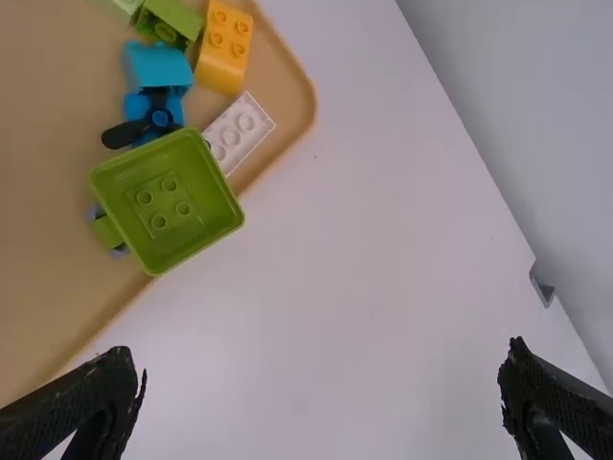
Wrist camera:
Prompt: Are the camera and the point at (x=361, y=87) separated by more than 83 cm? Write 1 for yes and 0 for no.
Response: 0

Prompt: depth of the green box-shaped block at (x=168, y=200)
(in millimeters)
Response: 225 mm

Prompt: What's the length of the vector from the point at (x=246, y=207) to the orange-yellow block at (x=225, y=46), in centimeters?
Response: 11 cm

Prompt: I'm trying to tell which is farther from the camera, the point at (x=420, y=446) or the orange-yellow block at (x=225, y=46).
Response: the point at (x=420, y=446)

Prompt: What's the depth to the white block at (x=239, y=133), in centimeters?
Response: 26 cm

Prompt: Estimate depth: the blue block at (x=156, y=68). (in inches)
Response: 9 in

